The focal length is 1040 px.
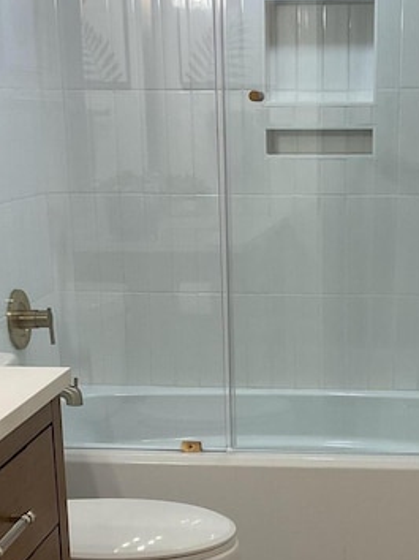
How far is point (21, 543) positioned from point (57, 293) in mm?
1785

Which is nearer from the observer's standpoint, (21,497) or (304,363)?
(21,497)

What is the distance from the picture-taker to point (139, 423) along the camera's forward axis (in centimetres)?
319

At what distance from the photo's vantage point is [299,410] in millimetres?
3173

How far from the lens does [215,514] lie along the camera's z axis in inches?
93.5

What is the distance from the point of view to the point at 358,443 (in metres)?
3.07

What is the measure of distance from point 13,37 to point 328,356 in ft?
4.34

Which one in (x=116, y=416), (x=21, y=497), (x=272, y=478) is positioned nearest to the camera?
(x=21, y=497)

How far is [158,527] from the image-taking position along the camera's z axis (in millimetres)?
2285

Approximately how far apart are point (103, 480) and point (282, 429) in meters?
0.55

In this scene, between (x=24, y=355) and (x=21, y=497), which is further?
(x=24, y=355)

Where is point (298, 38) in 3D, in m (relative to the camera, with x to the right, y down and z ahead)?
(0.27, -0.72, 3.26)

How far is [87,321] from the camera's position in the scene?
338 centimetres

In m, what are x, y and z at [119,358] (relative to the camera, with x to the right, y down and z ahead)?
(-0.29, 0.25, 3.37)

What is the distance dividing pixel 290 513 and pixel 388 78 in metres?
1.38

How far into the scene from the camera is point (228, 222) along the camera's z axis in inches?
127

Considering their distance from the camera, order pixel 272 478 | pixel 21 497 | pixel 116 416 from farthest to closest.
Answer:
1. pixel 116 416
2. pixel 272 478
3. pixel 21 497

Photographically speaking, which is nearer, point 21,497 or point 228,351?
point 21,497

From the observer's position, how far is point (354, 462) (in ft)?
8.87

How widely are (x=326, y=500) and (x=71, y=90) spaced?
1518mm

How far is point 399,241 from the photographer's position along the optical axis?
3.27m

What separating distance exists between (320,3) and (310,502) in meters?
1.51

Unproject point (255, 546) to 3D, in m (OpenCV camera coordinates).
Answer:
(0.12, 0.72, 2.77)
